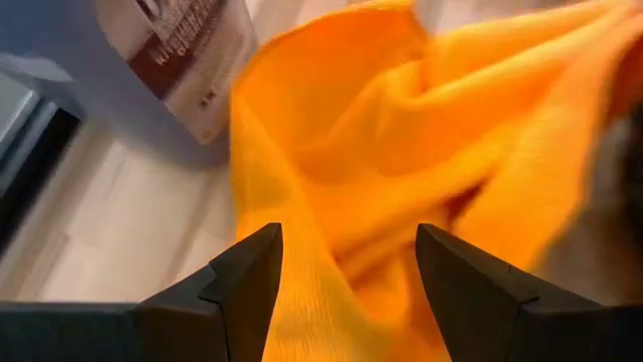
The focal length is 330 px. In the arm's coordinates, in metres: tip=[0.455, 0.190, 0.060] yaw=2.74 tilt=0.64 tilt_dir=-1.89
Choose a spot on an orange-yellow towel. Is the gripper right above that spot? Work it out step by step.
Orange-yellow towel: at (405, 127)
Spot straight below the gripper: (351, 249)
Error right in the picture ≈ 0.025 m
Error up in the picture ≈ 0.055 m
Picture right, in the arm's axes = (cos(yaw), sin(yaw)) = (cos(2.74), sin(2.74)) = (-0.920, 0.391)
Picture up, in the arm's axes = (-sin(yaw), cos(yaw)) = (-0.391, -0.920)
Move = error right × picture right + error up × picture up = 0.025 × (-0.920, 0.391) + 0.055 × (-0.391, -0.920) = (-0.045, -0.041) m
Target = tip + move = (0.455, 0.190) + (-0.045, -0.041) = (0.410, 0.149) m
Distance to move = √((-0.045)² + (-0.041)²) = 0.061 m
Lined up (within 0.02 m)? 0.061 ≥ 0.02, so no
